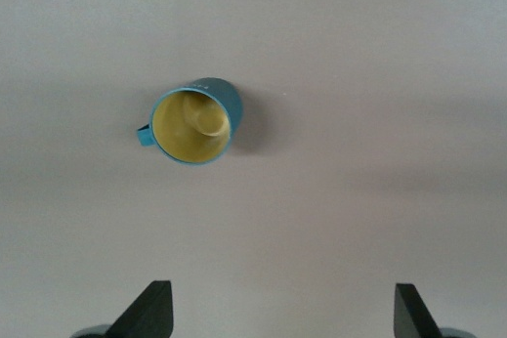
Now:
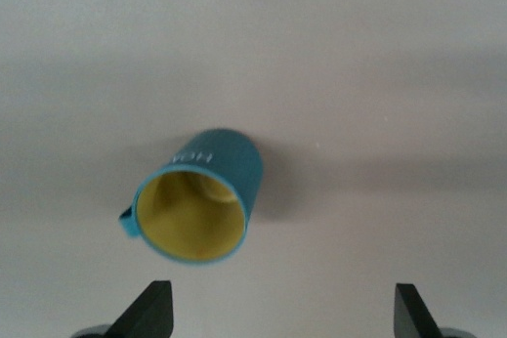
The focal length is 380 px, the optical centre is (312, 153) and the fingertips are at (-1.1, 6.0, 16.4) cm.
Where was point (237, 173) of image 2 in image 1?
[226, 101]
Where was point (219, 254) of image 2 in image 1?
[207, 159]
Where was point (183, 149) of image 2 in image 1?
[186, 84]
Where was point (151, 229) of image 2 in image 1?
[161, 139]
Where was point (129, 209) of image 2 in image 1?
[144, 125]
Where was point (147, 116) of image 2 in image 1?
[156, 64]
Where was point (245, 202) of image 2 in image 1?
[232, 121]
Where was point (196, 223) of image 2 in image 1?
[191, 141]
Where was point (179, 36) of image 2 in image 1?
[186, 5]
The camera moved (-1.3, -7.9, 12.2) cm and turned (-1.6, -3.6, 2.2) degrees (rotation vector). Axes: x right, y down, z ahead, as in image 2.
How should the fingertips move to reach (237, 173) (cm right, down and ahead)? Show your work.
Match in image 1: (226, 101)
Lens distortion: small
With the camera's turn undone = (226, 101) rotated by (1.6, 3.6, -2.2) degrees = (248, 94)
Parallax in y = 94 - 173 = -79 px
Pixels from centre = 94 - 153 = -59 px
Depth = (focal length * move down - pixels from centre * move ahead) / parallax = (380 * (-7.9) - (-59) * 12.2) / (-79) = (-3002 - (-719.8)) / (-79) = -2282.2 / (-79) = 28.9 cm
Right of the camera = (x - centre x) * depth / focal length = (237 - 312) * 28.9 / 380 = -5.7 cm
Down from the camera = (y - centre y) * depth / focal length = (173 - 153) * 28.9 / 380 = 1.5 cm
Offset = (right, down, depth) - fingertips = (-5.7, 1.5, 28.9) - (-1.1, 6.0, 16.4) = (-4.6, -4.5, 12.5) cm
Between the fingers? no
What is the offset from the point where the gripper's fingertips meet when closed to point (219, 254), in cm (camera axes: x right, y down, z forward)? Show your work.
Match in image 1: (207, 159)
Lens distortion: small
With the camera's turn undone = (207, 159) rotated by (1.6, 3.6, -2.2) degrees = (232, 152)
Parallax in y = 152 - 254 = -102 px
Pixels from centre = 152 - 153 = -1 px
Depth = (focal length * move down - pixels from centre * move ahead) / parallax = (380 * (-7.9) - (-1) * 12.2) / (-102) = (-3002 - (-12.2)) / (-102) = -2989.8 / (-102) = 29.3 cm
Right of the camera = (x - centre x) * depth / focal length = (219 - 312) * 29.3 / 380 = -7.2 cm
Down from the camera = (y - centre y) * depth / focal length = (254 - 153) * 29.3 / 380 = 7.8 cm
Offset = (right, down, depth) - fingertips = (-7.2, 7.8, 29.3) - (-1.1, 6.0, 16.4) = (-6.1, 1.8, 12.9) cm
Between the fingers? no
